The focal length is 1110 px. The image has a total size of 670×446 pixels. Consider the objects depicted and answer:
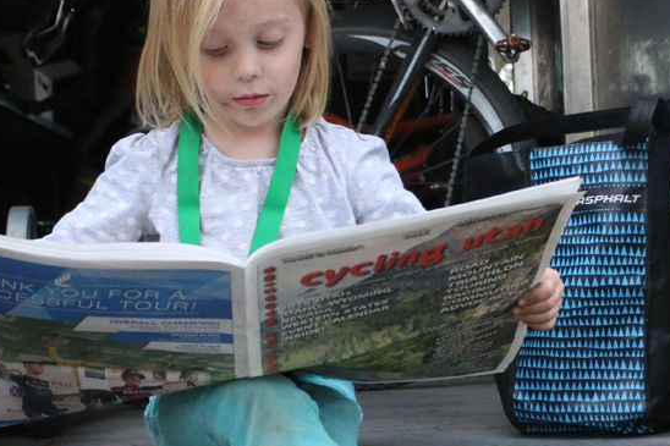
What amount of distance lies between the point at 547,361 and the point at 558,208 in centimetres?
62

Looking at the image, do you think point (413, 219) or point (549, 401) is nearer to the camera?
point (413, 219)

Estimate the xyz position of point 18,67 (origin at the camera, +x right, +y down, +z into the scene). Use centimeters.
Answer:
(-134, -66, 500)

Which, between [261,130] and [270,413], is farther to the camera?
[261,130]

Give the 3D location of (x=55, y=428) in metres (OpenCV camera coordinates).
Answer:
(-0.47, 0.35, 1.92)

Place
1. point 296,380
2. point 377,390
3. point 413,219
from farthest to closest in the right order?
point 377,390, point 296,380, point 413,219

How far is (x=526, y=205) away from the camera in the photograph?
3.70 ft

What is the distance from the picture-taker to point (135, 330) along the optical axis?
47.4 inches

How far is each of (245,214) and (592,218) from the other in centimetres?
55

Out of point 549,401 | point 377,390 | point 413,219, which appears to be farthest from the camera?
point 377,390

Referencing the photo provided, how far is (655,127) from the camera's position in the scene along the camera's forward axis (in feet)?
5.43

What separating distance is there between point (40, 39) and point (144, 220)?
2113 mm

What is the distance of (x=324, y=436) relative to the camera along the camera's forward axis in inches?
48.5

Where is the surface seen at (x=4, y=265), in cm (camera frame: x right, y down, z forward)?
(-33, 4, 115)

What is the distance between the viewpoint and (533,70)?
315 centimetres

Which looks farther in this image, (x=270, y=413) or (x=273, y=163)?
(x=273, y=163)

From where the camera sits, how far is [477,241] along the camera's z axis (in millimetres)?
1170

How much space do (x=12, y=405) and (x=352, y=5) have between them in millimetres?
2166

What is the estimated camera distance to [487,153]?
6.50ft

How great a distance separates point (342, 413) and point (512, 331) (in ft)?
0.78

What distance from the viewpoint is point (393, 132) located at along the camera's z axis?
3.01 metres

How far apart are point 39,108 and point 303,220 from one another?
363 cm

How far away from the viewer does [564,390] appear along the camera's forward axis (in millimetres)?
1697
